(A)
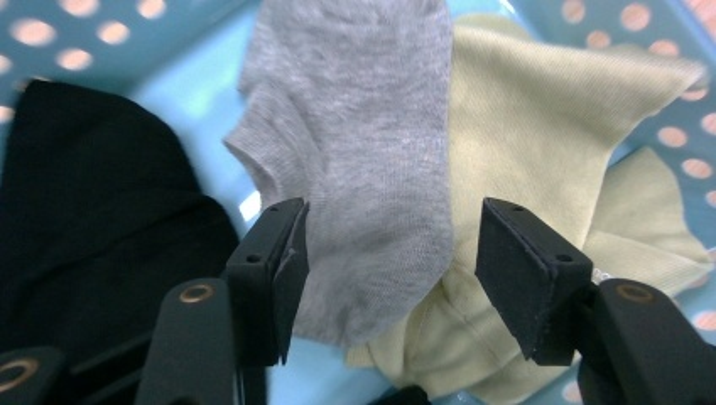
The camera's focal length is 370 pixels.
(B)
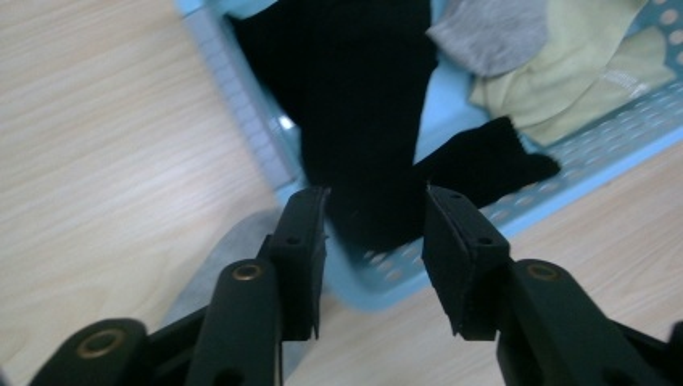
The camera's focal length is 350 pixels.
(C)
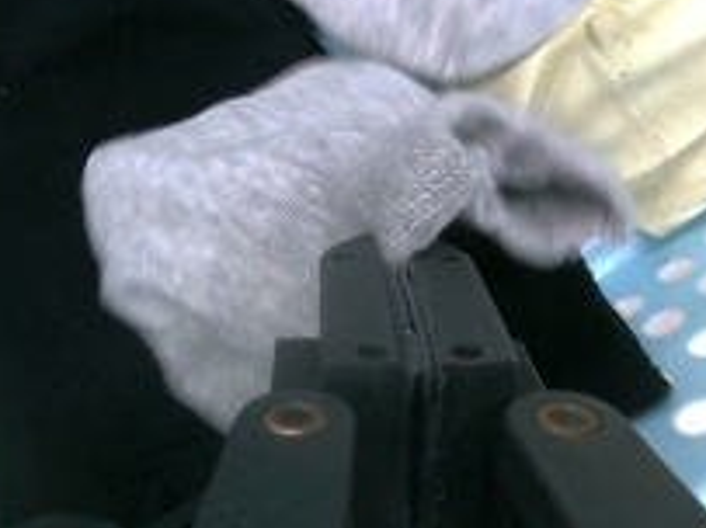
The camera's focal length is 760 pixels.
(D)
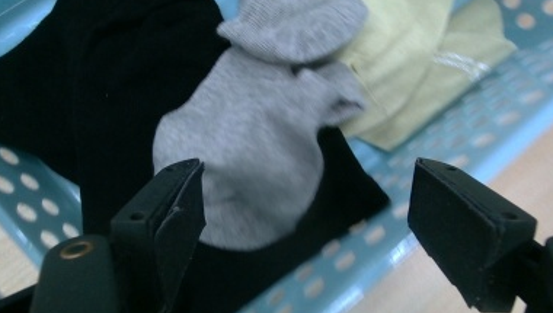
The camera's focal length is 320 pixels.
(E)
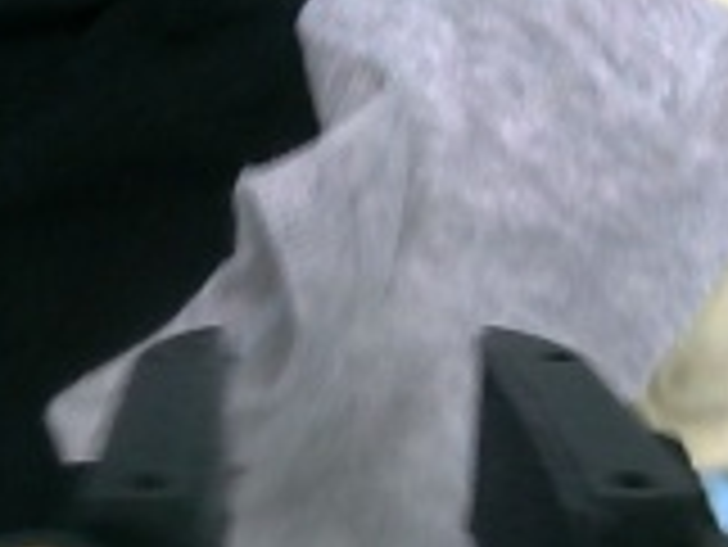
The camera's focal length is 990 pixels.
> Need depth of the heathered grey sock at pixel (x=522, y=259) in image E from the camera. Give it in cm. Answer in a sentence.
The camera is 14.6 centimeters from the heathered grey sock at pixel (x=522, y=259) in image E.
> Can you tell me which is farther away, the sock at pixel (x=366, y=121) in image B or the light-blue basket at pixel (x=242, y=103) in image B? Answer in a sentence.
The sock is further away.
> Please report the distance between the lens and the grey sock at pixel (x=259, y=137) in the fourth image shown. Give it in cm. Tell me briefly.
Around 15.1 centimeters.
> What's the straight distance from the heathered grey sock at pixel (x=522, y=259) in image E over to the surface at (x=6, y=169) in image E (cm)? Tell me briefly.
Roughly 7.7 centimeters in a straight line.
